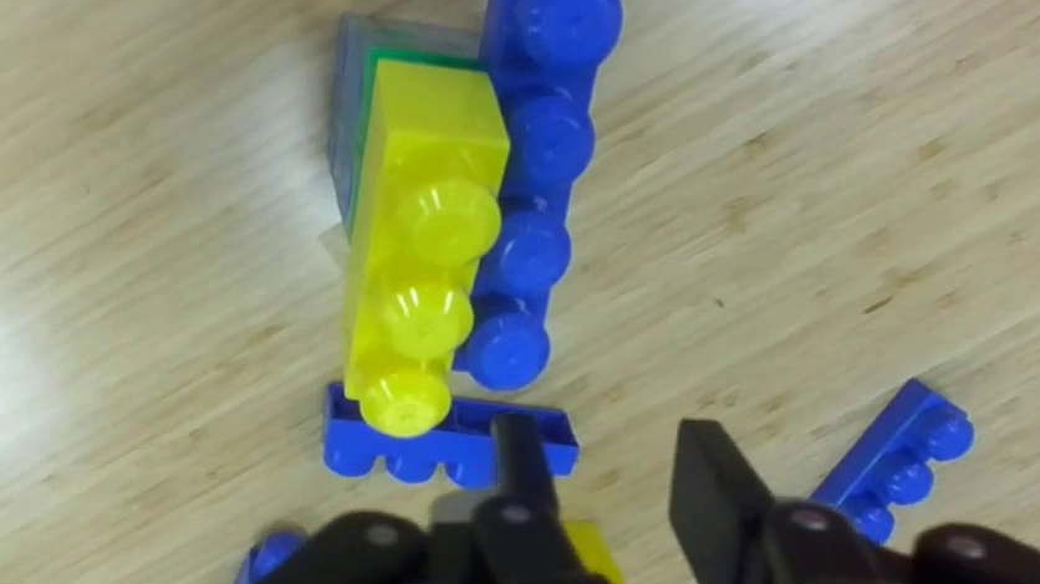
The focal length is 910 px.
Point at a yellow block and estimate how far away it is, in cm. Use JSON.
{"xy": [427, 223], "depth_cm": 22.5}
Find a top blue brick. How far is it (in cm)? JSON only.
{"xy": [554, 11], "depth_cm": 23.5}
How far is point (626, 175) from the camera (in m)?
0.434
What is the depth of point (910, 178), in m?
0.459
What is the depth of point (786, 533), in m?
0.125
